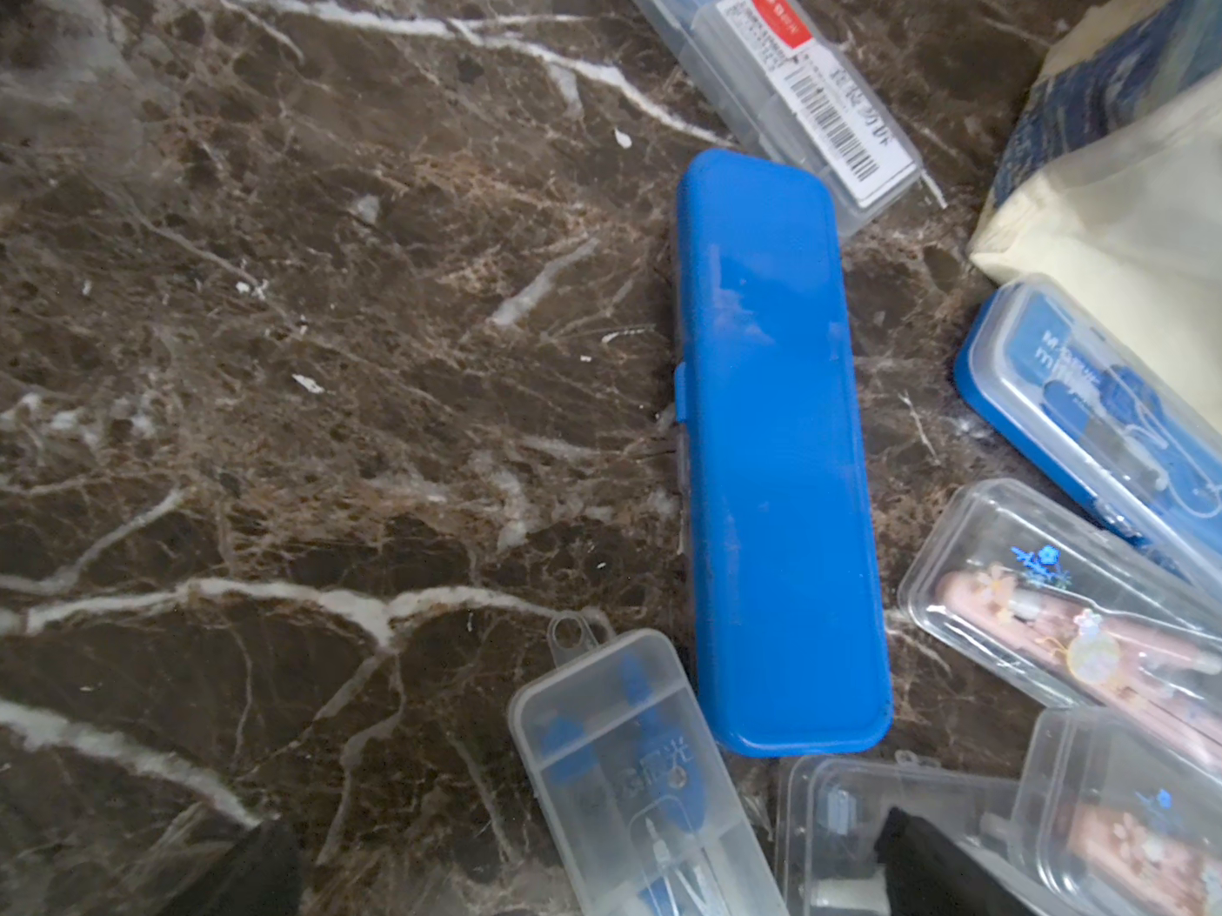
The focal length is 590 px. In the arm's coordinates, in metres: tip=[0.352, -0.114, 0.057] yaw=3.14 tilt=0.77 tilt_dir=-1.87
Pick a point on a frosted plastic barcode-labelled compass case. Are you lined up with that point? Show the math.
Frosted plastic barcode-labelled compass case: pixel (678, 897)
Where the gripper would land if lowered straight down: (547, 811)
Gap right in the picture ≈ 0.031 m
Gap up in the picture ≈ -0.019 m
Picture right, in the arm's axes = (cos(yaw), sin(yaw)) = (cos(3.14), sin(3.14)) = (-1.000, 0.002)
Picture up, in the arm's axes = (-sin(yaw), cos(yaw)) = (-0.002, -1.000)
Move = gap right × picture right + gap up × picture up = 0.031 × (-1.000, 0.002) + (-0.019) × (-0.002, -1.000) = (-0.031, 0.019) m
Goal = tip + move = (0.352, -0.114) + (-0.031, 0.019) = (0.321, -0.095) m
Distance to move = √((-0.031)² + 0.019²) = 0.036 m
Lined up (within 0.02 m)? 0.036 ≥ 0.02, so no
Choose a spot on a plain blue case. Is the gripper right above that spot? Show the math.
Plain blue case: pixel (789, 614)
Where the gripper would land if lowered straight down: (547, 811)
Gap right in the picture ≈ 0.062 m
Gap up in the picture ≈ 0.040 m
Picture right, in the arm's axes = (cos(yaw), sin(yaw)) = (cos(3.14), sin(3.14)) = (-1.000, 0.002)
Picture up, in the arm's axes = (-sin(yaw), cos(yaw)) = (-0.002, -1.000)
Move = gap right × picture right + gap up × picture up = 0.062 × (-1.000, 0.002) + 0.040 × (-0.002, -1.000) = (-0.062, -0.040) m
Goal = tip + move = (0.352, -0.114) + (-0.062, -0.040) = (0.290, -0.154) m
Distance to move = √((-0.062)² + (-0.040)²) = 0.074 m
Lined up (within 0.02 m)? 0.074 ≥ 0.02, so no
